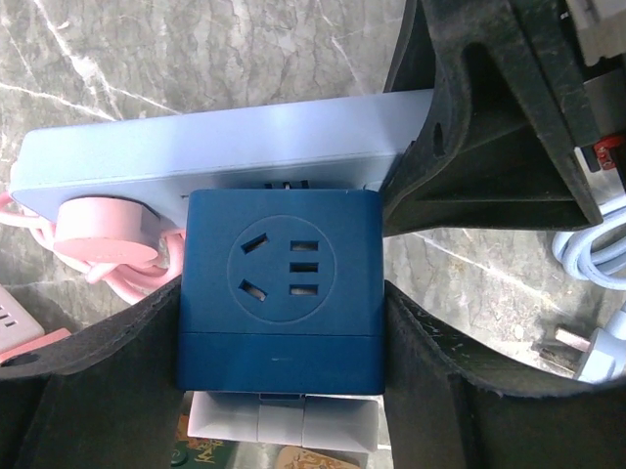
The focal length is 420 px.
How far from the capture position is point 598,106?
3.59 inches

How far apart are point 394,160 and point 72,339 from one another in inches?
4.13

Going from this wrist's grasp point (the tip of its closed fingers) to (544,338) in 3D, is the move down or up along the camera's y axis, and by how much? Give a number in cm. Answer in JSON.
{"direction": "down", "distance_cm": 4.5}

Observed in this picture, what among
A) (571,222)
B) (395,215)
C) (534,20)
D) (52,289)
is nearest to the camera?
(534,20)

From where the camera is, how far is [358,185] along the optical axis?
0.496 ft

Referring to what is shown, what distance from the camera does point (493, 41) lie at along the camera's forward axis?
66 mm

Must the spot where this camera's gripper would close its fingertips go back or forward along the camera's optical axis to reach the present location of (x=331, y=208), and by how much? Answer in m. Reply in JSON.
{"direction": "back", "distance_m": 0.025}

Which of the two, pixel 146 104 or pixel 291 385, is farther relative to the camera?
pixel 146 104

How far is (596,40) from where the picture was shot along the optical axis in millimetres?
63

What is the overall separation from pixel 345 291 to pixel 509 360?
0.155ft

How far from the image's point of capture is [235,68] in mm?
271

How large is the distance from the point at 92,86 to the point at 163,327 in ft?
0.79

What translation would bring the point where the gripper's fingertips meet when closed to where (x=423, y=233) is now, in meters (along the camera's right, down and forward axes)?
(0.077, -0.019, 0.114)

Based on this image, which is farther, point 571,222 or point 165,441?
point 571,222

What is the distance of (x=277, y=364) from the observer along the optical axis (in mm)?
113

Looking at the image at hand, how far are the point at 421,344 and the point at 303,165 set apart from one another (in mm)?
71

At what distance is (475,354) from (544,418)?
0.04 metres

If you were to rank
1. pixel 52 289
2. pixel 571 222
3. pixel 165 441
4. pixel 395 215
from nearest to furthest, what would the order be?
pixel 165 441 < pixel 571 222 < pixel 395 215 < pixel 52 289

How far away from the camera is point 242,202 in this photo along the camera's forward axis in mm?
125

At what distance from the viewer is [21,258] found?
0.29m

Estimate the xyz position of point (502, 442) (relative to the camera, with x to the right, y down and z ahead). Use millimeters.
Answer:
(25, 28, 57)

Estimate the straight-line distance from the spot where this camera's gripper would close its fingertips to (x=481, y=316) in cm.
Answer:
16.3

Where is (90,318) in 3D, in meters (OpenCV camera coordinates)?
(-0.155, 0.058, 0.288)

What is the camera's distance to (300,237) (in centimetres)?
12.2

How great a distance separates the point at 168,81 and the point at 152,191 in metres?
0.16

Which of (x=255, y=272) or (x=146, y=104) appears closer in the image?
(x=255, y=272)

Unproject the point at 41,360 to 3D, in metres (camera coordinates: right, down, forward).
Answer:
(-0.050, 0.023, 0.075)
